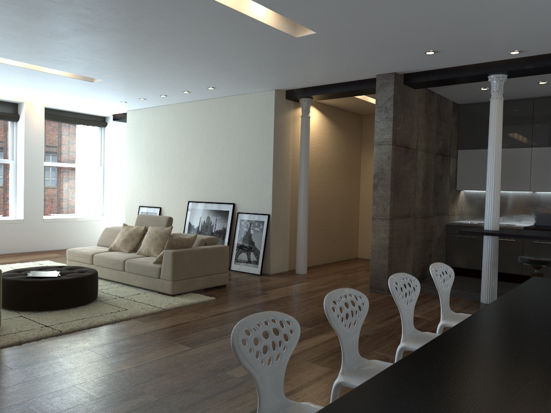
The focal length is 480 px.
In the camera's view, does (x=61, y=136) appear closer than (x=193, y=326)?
No

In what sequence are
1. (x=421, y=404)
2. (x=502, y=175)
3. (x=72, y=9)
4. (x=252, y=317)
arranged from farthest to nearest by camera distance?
(x=502, y=175) → (x=72, y=9) → (x=252, y=317) → (x=421, y=404)

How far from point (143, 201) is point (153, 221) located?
2.75 metres

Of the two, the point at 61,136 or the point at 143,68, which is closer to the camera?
the point at 143,68

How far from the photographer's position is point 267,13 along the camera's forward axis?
4.69m

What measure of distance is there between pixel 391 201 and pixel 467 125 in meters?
2.98

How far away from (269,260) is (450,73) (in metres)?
3.84

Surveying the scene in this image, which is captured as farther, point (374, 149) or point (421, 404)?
point (374, 149)

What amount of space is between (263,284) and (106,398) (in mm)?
3979

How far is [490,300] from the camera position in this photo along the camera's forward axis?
605 centimetres

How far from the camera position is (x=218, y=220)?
838 cm

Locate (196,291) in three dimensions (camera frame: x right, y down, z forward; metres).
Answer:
(-1.05, 1.13, 6.33)

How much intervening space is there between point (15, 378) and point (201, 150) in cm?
586

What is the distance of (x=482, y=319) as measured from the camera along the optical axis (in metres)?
2.42

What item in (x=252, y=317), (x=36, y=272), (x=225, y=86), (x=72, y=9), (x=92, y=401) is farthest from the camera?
(x=225, y=86)

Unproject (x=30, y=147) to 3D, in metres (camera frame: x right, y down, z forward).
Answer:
(-4.91, -1.18, 9.57)

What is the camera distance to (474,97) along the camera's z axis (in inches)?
310

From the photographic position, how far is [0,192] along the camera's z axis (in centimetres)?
948

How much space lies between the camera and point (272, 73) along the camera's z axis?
6.66m

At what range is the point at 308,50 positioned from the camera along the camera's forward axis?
553 cm

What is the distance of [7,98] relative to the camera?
30.1ft

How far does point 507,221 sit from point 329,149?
3.39 m

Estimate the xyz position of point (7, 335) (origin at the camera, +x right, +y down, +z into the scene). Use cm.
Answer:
(-237, 114, 421)
